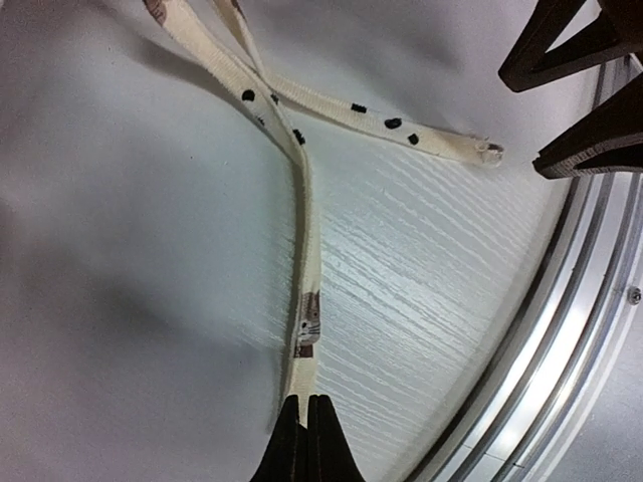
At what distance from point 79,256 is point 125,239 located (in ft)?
0.074

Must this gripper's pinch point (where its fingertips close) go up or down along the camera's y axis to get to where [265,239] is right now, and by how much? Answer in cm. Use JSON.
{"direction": "up", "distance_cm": 5.1}

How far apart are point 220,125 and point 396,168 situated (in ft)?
0.237

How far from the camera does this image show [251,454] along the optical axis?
0.125 metres

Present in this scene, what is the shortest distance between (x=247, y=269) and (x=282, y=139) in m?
0.051

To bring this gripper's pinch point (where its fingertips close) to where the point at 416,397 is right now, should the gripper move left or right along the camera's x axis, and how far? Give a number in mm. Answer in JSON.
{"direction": "right", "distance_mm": 47}

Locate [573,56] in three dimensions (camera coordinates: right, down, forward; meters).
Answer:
(0.115, -0.079, 0.106)

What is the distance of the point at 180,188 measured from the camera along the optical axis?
0.401ft

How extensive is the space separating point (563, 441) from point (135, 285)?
23.9cm

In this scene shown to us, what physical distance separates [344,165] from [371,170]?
0.011m

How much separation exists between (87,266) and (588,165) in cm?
19.6

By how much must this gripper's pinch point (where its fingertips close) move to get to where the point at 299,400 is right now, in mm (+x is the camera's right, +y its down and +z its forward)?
(-5, 14, 35)

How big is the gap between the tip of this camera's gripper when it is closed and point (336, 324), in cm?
4.3

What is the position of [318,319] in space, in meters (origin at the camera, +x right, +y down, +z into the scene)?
(0.003, 0.032, 0.129)

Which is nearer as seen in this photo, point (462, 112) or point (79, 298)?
point (79, 298)

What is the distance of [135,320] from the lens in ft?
0.391

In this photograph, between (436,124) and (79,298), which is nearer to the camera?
(79,298)

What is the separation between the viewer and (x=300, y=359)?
0.127m

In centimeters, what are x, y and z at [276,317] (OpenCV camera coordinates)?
(-1.3, 3.1, 12.8)

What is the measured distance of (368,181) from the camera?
0.133 metres

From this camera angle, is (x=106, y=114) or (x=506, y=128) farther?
(x=506, y=128)

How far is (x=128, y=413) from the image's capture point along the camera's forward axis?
118 mm

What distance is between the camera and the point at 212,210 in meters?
0.124

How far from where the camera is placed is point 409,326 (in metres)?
0.136

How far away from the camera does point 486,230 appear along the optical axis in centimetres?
14.2
